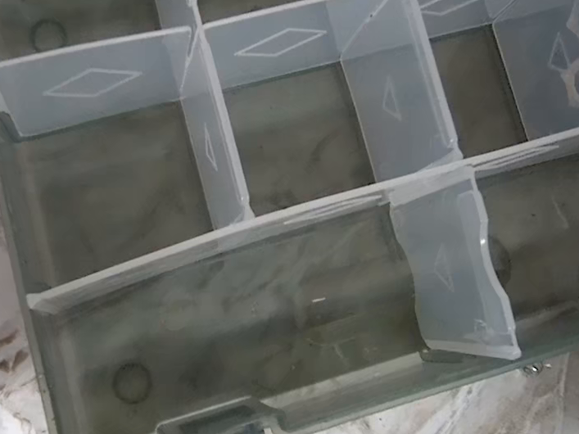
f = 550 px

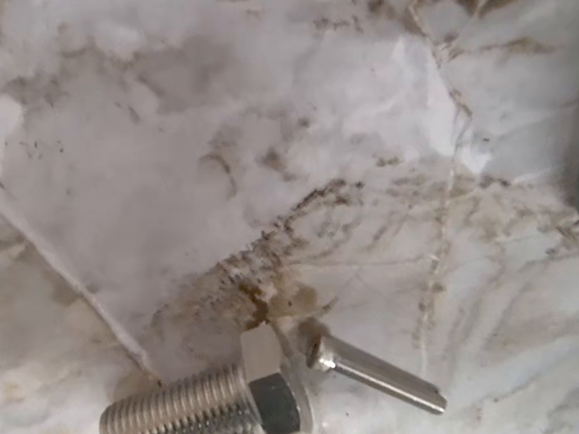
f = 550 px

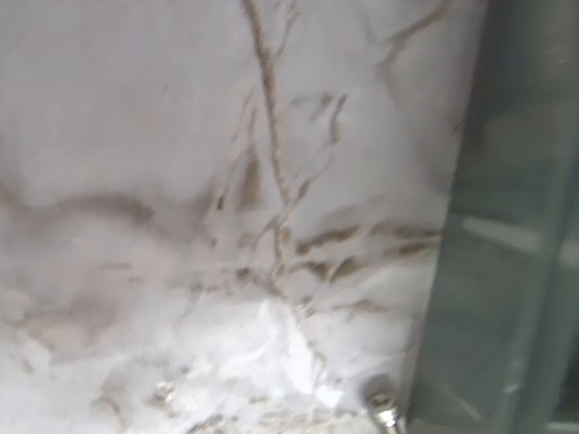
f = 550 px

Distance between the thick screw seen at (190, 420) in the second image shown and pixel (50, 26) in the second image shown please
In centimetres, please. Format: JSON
{"estimate_cm": 9.6}
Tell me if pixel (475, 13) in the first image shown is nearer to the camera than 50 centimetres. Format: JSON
{"estimate": true}
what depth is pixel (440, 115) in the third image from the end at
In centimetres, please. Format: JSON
{"estimate_cm": 20.4}
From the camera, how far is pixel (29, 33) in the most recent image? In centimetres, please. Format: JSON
{"estimate_cm": 12.3}
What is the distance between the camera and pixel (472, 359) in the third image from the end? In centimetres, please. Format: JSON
{"estimate_cm": 21.3}
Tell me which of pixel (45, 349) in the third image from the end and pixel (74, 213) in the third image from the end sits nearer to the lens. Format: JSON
{"estimate": "pixel (45, 349) in the third image from the end"}
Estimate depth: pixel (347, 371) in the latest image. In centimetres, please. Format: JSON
{"estimate_cm": 15.4}
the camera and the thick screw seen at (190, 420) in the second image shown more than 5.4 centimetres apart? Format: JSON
{"estimate": true}
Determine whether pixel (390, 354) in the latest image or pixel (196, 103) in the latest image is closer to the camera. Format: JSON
{"estimate": "pixel (196, 103) in the latest image"}
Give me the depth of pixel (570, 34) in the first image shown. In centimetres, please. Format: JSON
{"estimate_cm": 25.0}
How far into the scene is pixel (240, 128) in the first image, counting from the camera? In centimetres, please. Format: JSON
{"estimate_cm": 24.5}
